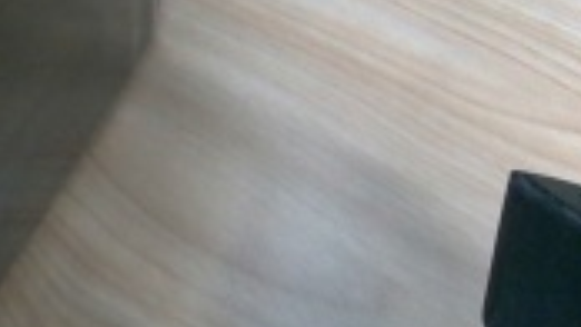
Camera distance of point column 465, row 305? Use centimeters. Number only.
14.8
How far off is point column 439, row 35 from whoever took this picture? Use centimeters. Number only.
18.2
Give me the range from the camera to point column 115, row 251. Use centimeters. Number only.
14.6
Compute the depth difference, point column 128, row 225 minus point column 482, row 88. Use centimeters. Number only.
-2.5
